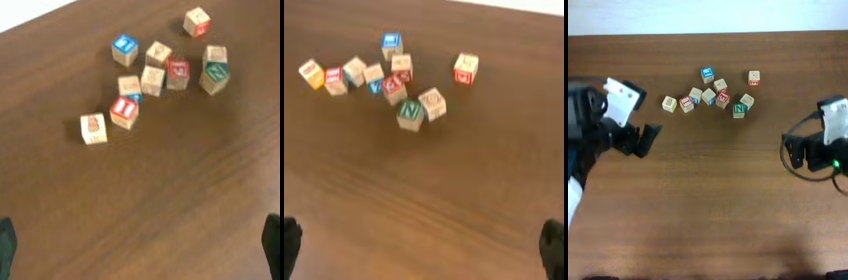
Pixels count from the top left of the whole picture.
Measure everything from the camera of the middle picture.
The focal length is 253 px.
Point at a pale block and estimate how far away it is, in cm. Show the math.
Location: (465, 69)
Opposite edges: (462, 82), (469, 54)
Apparent span = sqrt((469 - 462)^2 + (82 - 54)^2) = 29 px
Actual span: about 4.5 cm
Distance from the camera = focal length * actual span / apparent span = 253 * 4.5 / 29 = 39.3 cm
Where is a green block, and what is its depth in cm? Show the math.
Location: (410, 113)
Opposite edges: (406, 129), (414, 100)
Apparent span = sqrt((414 - 406)^2 + (129 - 100)^2) = 30 px
Actual span: about 4.4 cm
Distance from the camera = focal length * actual span / apparent span = 253 * 4.4 / 30 = 37.1 cm
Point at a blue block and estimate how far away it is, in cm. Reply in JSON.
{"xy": [391, 41], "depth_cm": 43.2}
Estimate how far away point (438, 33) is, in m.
0.471
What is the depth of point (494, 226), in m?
0.308
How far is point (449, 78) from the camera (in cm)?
42.0
